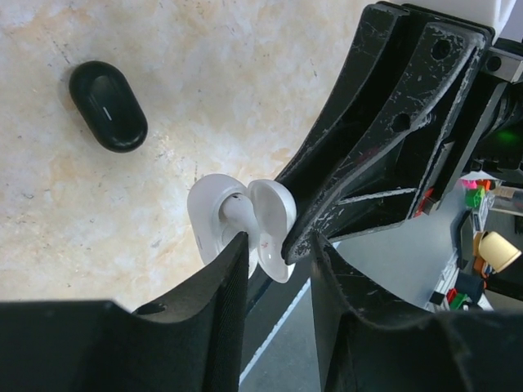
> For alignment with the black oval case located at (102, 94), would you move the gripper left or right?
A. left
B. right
A. left
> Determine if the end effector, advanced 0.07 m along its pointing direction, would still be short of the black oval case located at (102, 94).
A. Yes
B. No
A. Yes
